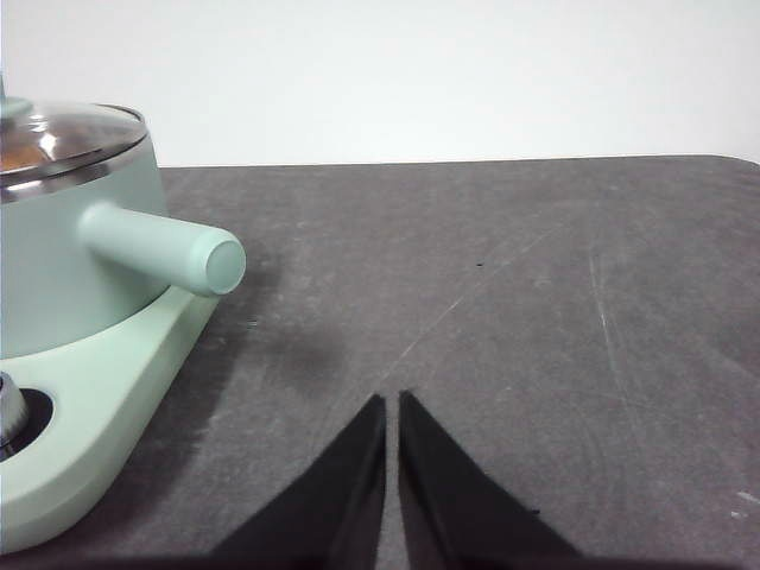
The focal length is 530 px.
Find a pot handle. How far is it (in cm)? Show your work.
Position in the image: (198, 258)
Endpoints: (155, 276), (169, 218)
Size in pixels = √((169 − 155)² + (276 − 218)²) = 60 px
Physical size ≈ 2.8 cm
Depth = focal length × physical size ÷ size in pixels = 530 × 2.8 ÷ 60 = 24.7 cm
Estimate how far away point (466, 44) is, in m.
0.65
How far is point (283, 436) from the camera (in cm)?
29.9
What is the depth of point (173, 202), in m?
0.62
